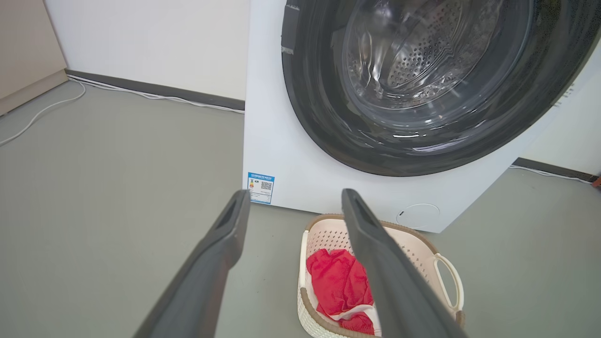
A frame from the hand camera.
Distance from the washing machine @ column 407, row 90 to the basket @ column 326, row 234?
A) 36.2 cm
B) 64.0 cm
A)

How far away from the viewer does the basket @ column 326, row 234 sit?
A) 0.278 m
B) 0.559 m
B)

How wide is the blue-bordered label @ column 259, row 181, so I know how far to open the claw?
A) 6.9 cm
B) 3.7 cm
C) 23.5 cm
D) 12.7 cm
A)

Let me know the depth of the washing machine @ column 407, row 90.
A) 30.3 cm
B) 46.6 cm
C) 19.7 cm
B)

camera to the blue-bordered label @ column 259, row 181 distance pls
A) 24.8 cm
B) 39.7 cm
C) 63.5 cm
C)

